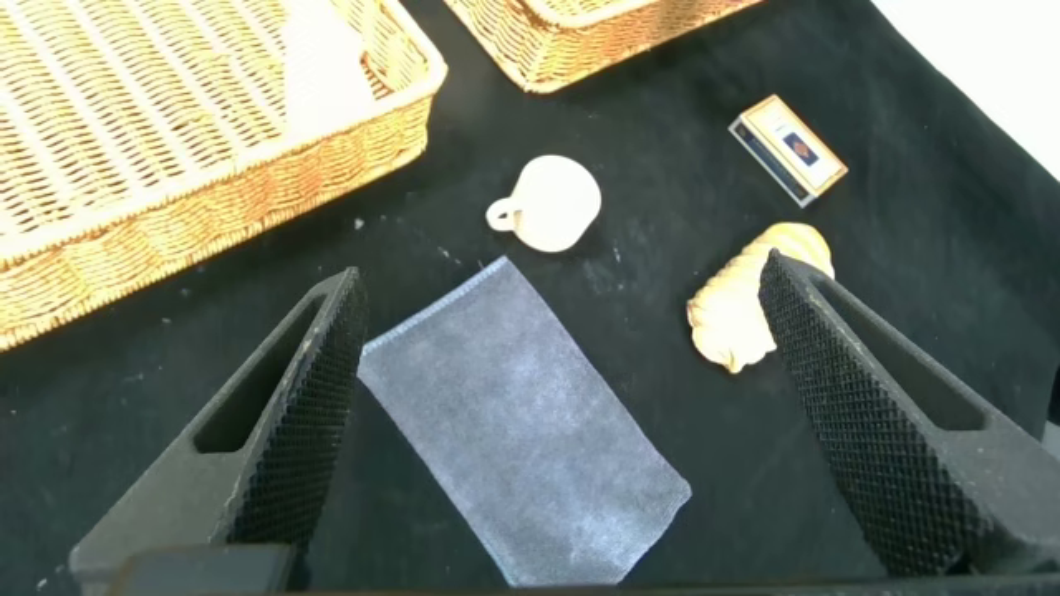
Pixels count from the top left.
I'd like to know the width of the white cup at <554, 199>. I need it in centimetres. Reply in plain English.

The estimated width of the white cup at <554, 199> is 5cm.

